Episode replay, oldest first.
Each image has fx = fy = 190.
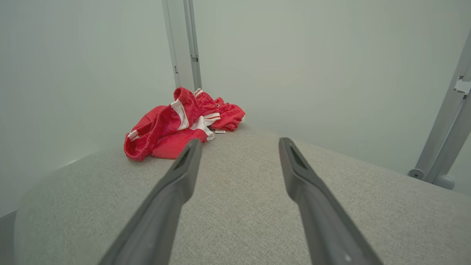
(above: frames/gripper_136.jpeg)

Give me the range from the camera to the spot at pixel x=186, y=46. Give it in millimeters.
It's 986 millimetres away.
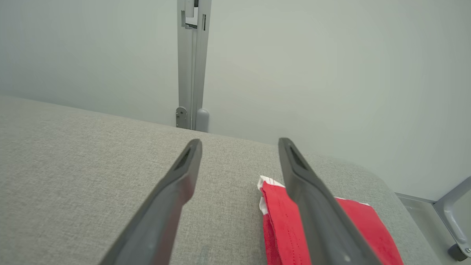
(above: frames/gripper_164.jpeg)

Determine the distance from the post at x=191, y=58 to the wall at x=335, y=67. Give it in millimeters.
They're about 380 millimetres apart.
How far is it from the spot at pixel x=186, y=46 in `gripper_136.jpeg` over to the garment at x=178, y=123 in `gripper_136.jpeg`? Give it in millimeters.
The distance is about 739 millimetres.
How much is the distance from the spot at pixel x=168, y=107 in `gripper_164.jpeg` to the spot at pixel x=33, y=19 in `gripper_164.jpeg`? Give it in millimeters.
That's roughly 427 millimetres.
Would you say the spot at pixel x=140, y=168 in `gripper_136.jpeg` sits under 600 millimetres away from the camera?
Yes
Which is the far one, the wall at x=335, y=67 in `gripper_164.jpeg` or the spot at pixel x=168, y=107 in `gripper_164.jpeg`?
The spot at pixel x=168, y=107 in `gripper_164.jpeg` is farther.
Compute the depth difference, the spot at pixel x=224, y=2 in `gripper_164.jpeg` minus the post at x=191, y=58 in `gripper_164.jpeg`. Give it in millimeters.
Just about -85 millimetres.
